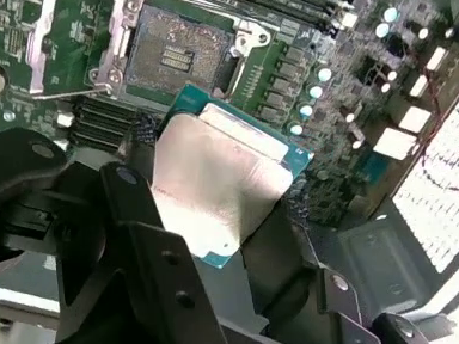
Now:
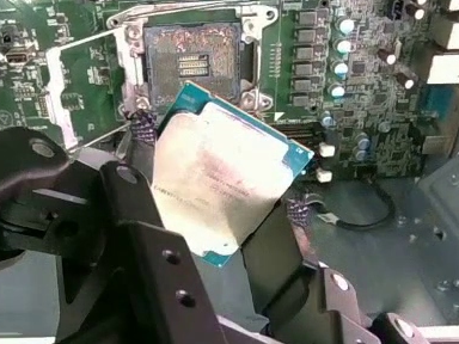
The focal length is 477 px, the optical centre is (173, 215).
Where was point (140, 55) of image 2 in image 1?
[130, 29]
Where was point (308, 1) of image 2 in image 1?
[300, 40]
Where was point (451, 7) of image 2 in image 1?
[411, 92]
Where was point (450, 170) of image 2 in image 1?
[368, 230]
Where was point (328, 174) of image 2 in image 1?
hidden
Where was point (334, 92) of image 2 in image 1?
[292, 129]
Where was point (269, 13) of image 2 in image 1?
[262, 36]
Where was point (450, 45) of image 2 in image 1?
[401, 124]
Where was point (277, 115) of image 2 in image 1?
hidden
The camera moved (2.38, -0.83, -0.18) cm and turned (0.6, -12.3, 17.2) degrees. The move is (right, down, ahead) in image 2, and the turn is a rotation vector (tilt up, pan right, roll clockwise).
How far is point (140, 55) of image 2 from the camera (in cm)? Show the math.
In image 1: (130, 29)
Lens distortion: small
Without the rotation = (130, 29) rotated by (-0.6, 12.3, -17.2) degrees = (179, 42)
Parallax in x = 179 - 140 = 39 px
Pixels from centre = 179 - 173 = 6 px
Depth = (focal length * move right - pixels from centre * move ahead) / parallax = (477 * 2.38 - 6 * (-0.18)) / 39 = (1135.26 - (-1.08)) / 39 = 1136.34 / 39 = 29.1 cm
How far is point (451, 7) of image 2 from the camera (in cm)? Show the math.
In image 1: (411, 92)
Lens distortion: small
Without the rotation = (411, 92) rotated by (-0.6, 12.3, -17.2) degrees = (497, -9)
Parallax in x = 497 - 451 = 46 px
Pixels from centre = 497 - 173 = 324 px
Depth = (focal length * move right - pixels from centre * move ahead) / parallax = (477 * 2.38 - 324 * (-0.18)) / 46 = (1135.26 - (-58.32)) / 46 = 1193.58 / 46 = 25.9 cm
